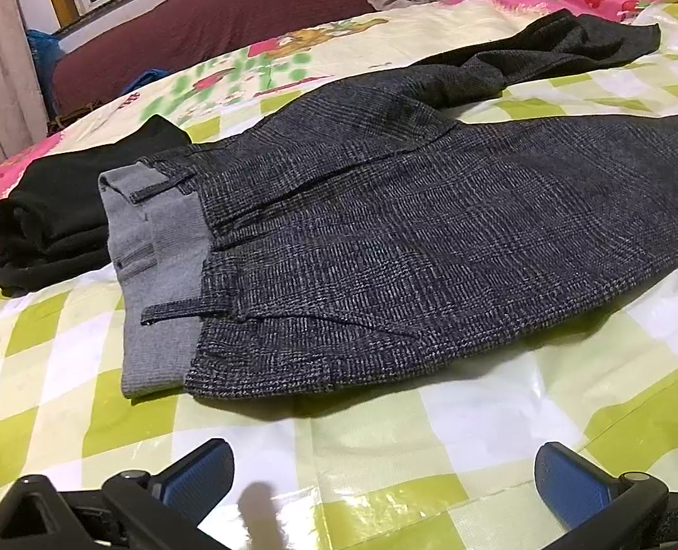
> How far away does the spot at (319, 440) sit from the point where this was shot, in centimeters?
around 18.4 cm
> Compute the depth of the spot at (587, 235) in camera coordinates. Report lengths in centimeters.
around 21.3 cm
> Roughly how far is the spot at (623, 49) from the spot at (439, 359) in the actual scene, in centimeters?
around 63.1 cm
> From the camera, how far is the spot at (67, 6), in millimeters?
around 1887 mm
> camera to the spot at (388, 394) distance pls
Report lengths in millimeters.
around 194 mm
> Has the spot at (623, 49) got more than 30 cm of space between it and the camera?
yes
